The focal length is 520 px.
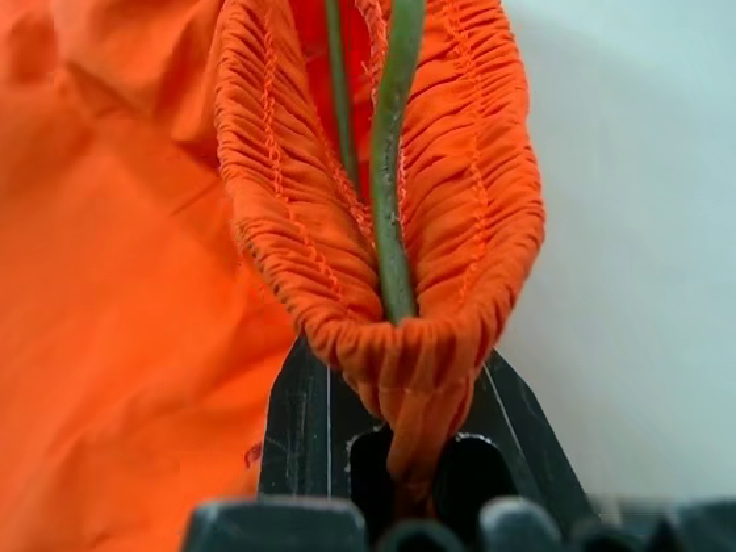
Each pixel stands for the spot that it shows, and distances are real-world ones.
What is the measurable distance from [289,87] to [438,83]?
2.6 cm

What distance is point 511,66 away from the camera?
0.08 m

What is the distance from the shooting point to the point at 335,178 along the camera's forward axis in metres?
0.09

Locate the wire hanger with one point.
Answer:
[391,142]

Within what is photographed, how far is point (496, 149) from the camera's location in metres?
0.07

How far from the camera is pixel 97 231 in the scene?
0.676 ft

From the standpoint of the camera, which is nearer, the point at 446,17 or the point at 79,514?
the point at 446,17

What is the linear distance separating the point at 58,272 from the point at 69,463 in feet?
0.26

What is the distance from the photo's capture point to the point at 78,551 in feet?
0.51

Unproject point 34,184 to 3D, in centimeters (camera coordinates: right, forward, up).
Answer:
(-14.2, 21.1, 3.9)

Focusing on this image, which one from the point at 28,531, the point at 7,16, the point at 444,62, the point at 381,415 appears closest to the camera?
the point at 381,415

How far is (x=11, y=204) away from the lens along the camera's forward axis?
0.21 metres

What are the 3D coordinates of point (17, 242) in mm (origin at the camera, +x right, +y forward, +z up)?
(-145, 206, 14)

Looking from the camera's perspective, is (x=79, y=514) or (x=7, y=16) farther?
(x=7, y=16)

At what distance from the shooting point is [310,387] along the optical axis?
6.5cm

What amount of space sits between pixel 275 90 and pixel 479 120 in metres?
0.04

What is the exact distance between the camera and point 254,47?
0.09 m
